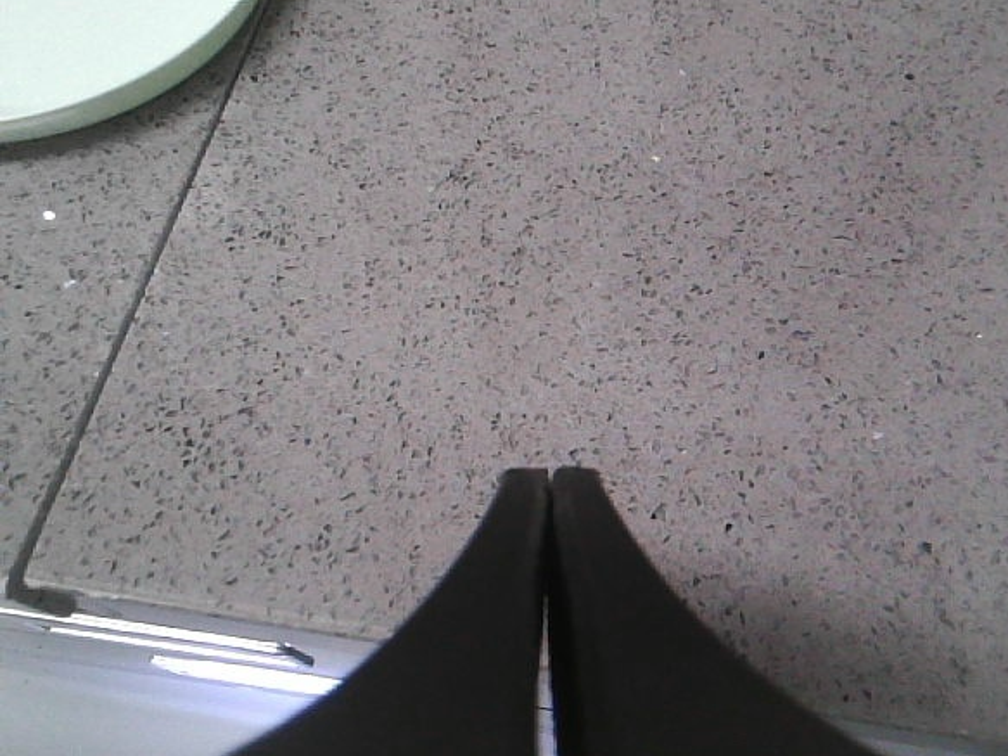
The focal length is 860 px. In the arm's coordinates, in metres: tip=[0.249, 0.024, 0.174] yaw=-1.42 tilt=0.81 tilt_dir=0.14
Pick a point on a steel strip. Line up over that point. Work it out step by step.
Steel strip: pixel (158, 639)
Where the gripper would land: (551, 532)
Error right in the image ~ -0.096 m
Error up in the image ~ -0.004 m
Image right, in the arm's axes = (cos(yaw), sin(yaw)) = (cos(-1.42), sin(-1.42)) = (0.150, -0.989)
Image up, in the arm's axes = (-sin(yaw), cos(yaw)) = (0.989, 0.150)
Move = error right * image right + error up * image up = -0.096 * (0.150, -0.989) + (-0.004) * (0.989, 0.150) = (-0.018, 0.094) m
Goal = tip + move = (0.249, 0.024) + (-0.018, 0.094) = (0.231, 0.118) m
Distance to move = sqrt((-0.018)**2 + 0.094**2) = 0.096 m
Lined up before the move (within 0.02 m)? 0.096 >= 0.02, so no
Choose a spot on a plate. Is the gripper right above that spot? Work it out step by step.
Plate: pixel (121, 18)
Where the gripper would land: (551, 532)
Error right in the image ~ -0.149 m
Error up in the image ~ 0.203 m
Image right, in the arm's axes = (cos(yaw), sin(yaw)) = (cos(-1.42), sin(-1.42)) = (0.150, -0.989)
Image up, in the arm's axes = (-sin(yaw), cos(yaw)) = (0.989, 0.150)
Move = error right * image right + error up * image up = -0.149 * (0.150, -0.989) + 0.203 * (0.989, 0.150) = (0.178, 0.178) m
Goal = tip + move = (0.249, 0.024) + (0.178, 0.178) = (0.427, 0.202) m
Distance to move = sqrt(0.178**2 + 0.178**2) = 0.252 m
Lined up (within 0.02 m)? 0.252 >= 0.02, so no
